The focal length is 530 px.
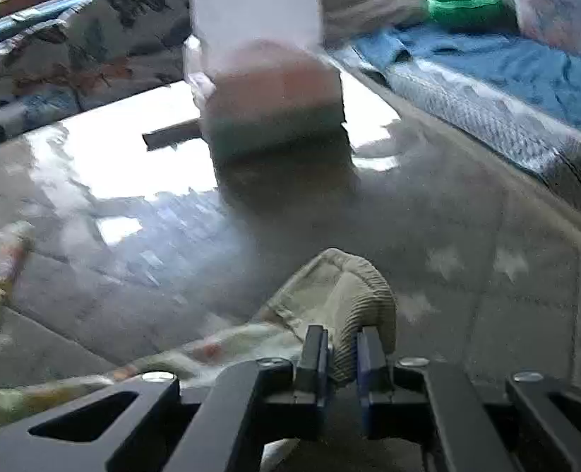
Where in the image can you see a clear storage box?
[573, 13]

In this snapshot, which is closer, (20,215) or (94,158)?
(20,215)

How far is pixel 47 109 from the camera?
164.7 centimetres

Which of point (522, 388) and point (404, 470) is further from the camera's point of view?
point (404, 470)

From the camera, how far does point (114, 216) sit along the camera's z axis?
38.8 centimetres

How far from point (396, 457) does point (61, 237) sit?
29.9 centimetres

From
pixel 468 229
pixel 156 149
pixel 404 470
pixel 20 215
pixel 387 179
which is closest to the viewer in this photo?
pixel 404 470

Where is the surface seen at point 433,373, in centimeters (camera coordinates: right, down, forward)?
(2.7, 2.6, 9.5)

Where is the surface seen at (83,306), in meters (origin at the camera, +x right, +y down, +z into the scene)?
(-0.128, 0.044, 0.303)

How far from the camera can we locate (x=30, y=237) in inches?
15.17

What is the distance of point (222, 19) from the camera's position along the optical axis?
42.0 centimetres

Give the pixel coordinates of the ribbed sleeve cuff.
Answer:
(354, 295)

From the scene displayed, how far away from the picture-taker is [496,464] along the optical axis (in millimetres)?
61

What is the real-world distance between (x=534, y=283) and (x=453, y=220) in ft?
0.240

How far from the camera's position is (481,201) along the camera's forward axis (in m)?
0.324

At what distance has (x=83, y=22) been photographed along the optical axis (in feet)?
5.624

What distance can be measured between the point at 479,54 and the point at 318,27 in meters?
1.211

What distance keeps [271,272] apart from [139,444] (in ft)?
0.753

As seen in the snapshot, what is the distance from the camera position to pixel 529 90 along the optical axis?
119.0 cm
